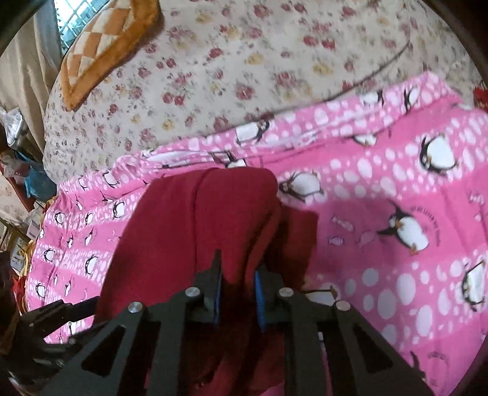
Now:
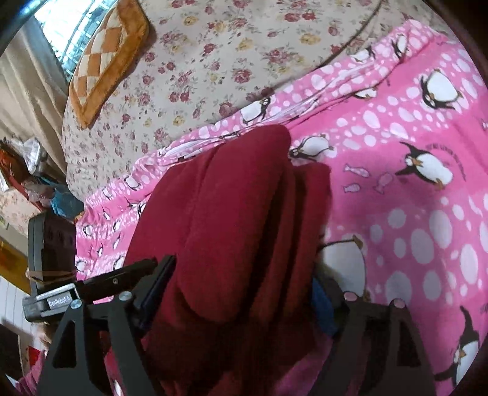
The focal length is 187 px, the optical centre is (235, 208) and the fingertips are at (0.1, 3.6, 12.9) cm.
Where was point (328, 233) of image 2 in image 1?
[309, 280]
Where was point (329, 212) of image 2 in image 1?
[312, 260]
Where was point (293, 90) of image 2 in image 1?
[294, 121]
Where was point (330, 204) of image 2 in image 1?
[314, 253]
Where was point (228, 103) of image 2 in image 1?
[224, 119]
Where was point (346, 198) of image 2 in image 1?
[329, 249]
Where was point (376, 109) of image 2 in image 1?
[372, 159]
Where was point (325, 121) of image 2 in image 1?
[319, 159]
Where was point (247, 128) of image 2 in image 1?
[239, 149]
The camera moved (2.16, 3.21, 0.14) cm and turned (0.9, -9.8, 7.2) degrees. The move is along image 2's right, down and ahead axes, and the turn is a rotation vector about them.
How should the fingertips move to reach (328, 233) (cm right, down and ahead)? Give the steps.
Match in image 1: (309, 280)
Lens distortion: too large to triangulate
Depth by eye ≈ 11.2 cm
Right of the camera ≈ 6.2 cm
Down from the camera ≈ 1.6 cm
From the fingertips = (right, down, depth) - fingertips = (6.2, 1.6, 11.2) - (0.1, 3.6, 12.9) = (6.1, -2.0, -1.7) cm
Between the fingers? no
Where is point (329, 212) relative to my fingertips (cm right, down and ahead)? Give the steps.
Match in image 1: (312, 260)
Lens distortion: too large to triangulate
Depth by eye ≈ 12.1 cm
Right of the camera ≈ 6.7 cm
Down from the camera ≈ 0.3 cm
From the fingertips = (right, down, depth) - fingertips = (6.7, 0.3, 12.1) - (0.1, 3.6, 12.9) = (6.6, -3.3, -0.8) cm
Between the fingers? no
